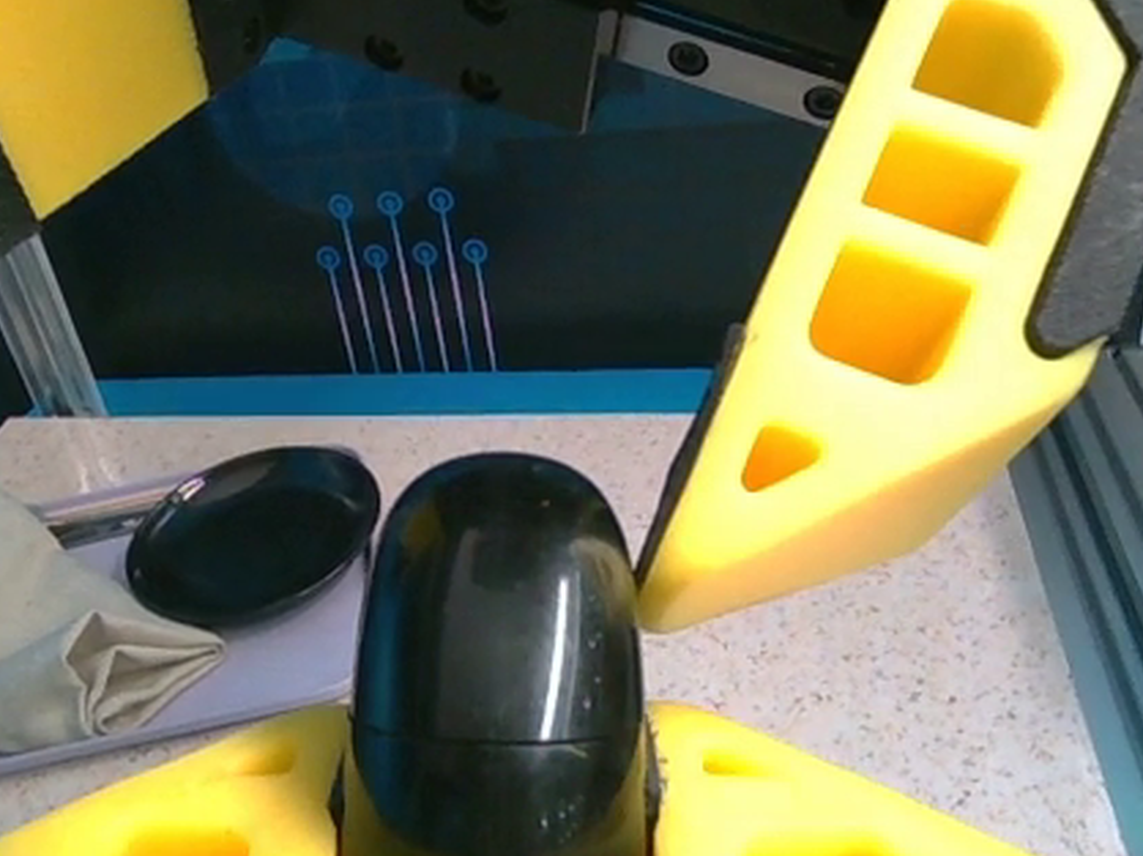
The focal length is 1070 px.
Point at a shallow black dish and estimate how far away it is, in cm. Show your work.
Pixel: (258, 534)
Opposite edges: (133, 597), (373, 477)
Size in pixels = √((373 − 133)² + (597 − 477)²) = 268 px
Physical size ≈ 15.0 cm
Depth = focal length × physical size / size in pixels = 1070 × 15.0 / 268 = 59.9 cm
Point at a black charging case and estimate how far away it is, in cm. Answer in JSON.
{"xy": [501, 712], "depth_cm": 6.3}
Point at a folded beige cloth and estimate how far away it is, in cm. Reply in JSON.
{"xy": [20, 613], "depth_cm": 57.9}
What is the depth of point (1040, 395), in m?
0.08
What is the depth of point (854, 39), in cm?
13.0
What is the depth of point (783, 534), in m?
0.08
